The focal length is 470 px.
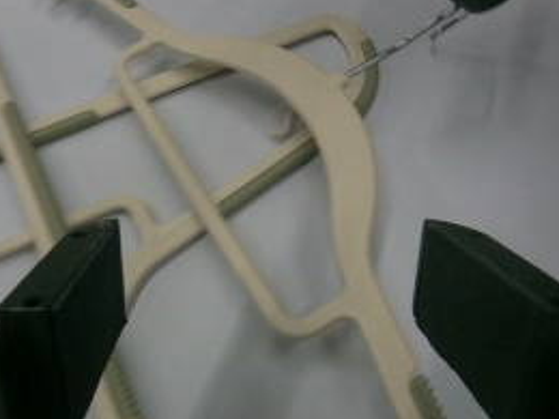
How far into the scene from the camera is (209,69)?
217 millimetres

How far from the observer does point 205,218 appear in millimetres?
172

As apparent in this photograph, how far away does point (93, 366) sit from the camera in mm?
78

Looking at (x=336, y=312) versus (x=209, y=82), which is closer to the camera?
(x=336, y=312)

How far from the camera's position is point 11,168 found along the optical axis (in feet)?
0.586

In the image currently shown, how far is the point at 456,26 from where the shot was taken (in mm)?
248

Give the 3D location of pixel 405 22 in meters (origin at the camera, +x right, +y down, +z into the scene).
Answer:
(0.064, -0.096, 0.247)

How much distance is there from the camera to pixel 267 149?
0.196 m

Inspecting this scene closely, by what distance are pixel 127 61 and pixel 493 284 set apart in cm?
19.8

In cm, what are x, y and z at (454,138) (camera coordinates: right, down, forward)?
(7.3, -3.0, 20.5)

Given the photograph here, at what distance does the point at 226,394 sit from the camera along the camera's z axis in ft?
0.463

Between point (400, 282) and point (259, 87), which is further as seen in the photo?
point (259, 87)

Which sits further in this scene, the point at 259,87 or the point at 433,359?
the point at 259,87

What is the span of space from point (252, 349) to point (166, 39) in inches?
6.40

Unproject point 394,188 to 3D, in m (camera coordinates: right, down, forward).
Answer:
(0.045, -0.008, 0.188)

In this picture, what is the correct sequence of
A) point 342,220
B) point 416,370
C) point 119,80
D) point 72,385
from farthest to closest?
point 119,80 > point 342,220 > point 416,370 > point 72,385

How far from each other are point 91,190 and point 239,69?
0.086 metres

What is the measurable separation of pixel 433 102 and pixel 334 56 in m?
0.051

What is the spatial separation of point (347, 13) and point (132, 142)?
0.134 m

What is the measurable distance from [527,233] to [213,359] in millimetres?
123

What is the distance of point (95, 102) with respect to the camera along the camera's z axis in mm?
204

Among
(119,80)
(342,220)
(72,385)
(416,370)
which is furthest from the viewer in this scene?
(119,80)

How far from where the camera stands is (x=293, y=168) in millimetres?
189
